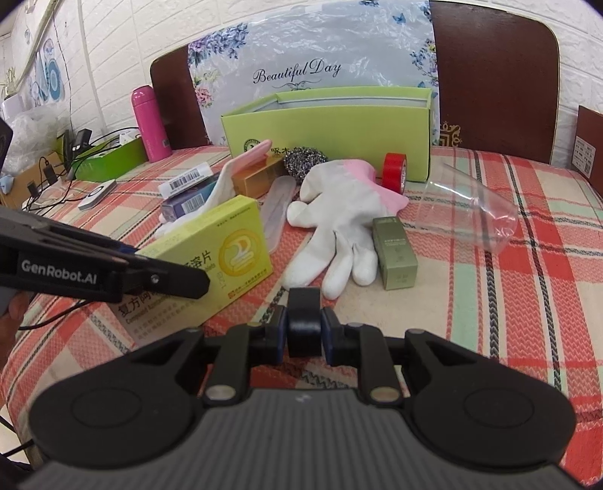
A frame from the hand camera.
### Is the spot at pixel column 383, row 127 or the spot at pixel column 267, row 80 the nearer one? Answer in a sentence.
When the spot at pixel column 383, row 127 and the spot at pixel column 267, row 80 are compared by distance to the camera, the closer is the spot at pixel column 383, row 127.

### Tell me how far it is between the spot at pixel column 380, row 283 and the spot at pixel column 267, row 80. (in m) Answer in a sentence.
The segment joining the spot at pixel column 380, row 283 and the spot at pixel column 267, row 80 has a length of 0.438 meters.

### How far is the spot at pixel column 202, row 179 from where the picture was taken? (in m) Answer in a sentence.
In camera coordinates, the spot at pixel column 202, row 179 has a depth of 0.310 meters.

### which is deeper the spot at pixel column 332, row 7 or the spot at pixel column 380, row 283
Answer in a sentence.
Of the spot at pixel column 332, row 7 and the spot at pixel column 380, row 283, the one farther from the camera is the spot at pixel column 332, row 7.

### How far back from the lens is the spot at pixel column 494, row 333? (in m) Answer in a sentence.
The distance from the camera to the spot at pixel column 494, row 333 comes out to 0.146 meters.

